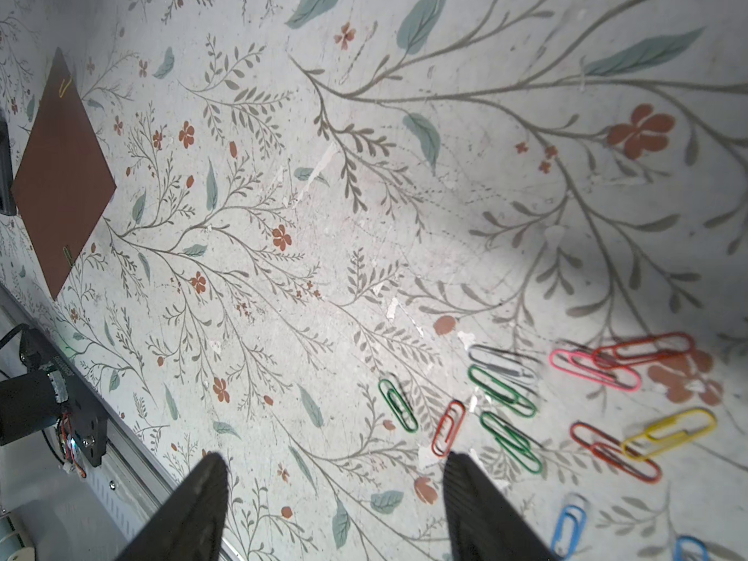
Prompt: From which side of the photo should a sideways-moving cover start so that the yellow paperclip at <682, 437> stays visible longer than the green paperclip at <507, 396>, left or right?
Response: left

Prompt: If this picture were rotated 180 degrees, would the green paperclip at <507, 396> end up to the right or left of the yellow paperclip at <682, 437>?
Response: right

